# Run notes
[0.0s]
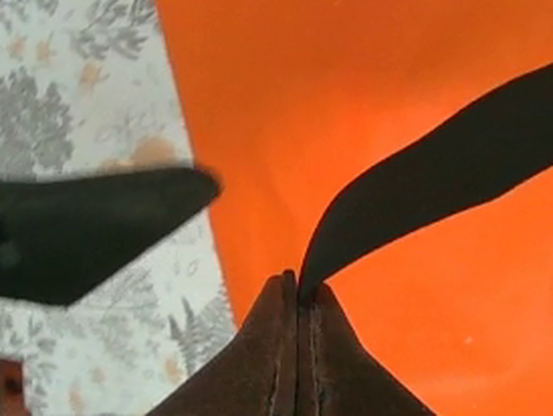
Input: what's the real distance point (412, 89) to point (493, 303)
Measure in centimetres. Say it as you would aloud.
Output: Eight centimetres.
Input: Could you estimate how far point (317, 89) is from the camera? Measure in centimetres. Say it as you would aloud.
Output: Thirty-one centimetres.
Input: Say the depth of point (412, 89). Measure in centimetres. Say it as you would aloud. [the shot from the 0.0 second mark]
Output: Twenty-nine centimetres.
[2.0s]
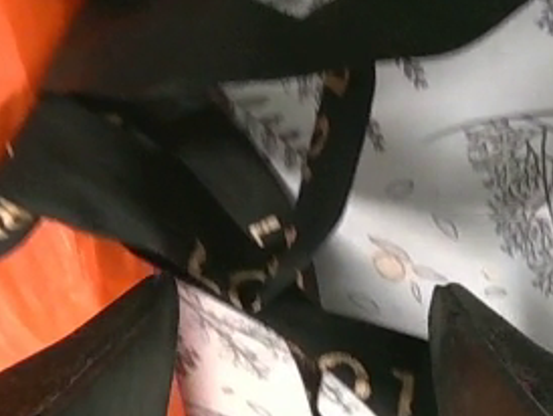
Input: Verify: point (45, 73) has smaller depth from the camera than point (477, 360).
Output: No.
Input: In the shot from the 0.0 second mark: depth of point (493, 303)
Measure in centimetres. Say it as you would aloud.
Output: Twenty-nine centimetres.
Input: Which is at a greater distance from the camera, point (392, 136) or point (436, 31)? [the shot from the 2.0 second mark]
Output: Point (392, 136).
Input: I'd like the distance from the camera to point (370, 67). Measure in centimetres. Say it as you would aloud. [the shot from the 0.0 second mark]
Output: Twenty-nine centimetres.
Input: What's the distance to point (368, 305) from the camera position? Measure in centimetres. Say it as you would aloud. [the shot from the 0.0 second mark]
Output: Thirty-two centimetres.
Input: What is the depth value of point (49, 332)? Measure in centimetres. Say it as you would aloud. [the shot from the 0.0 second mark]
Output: Fifty-seven centimetres.
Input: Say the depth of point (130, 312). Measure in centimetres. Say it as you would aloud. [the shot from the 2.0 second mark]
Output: Twelve centimetres.
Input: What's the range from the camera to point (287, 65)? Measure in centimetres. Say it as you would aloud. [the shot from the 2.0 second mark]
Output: Thirteen centimetres.
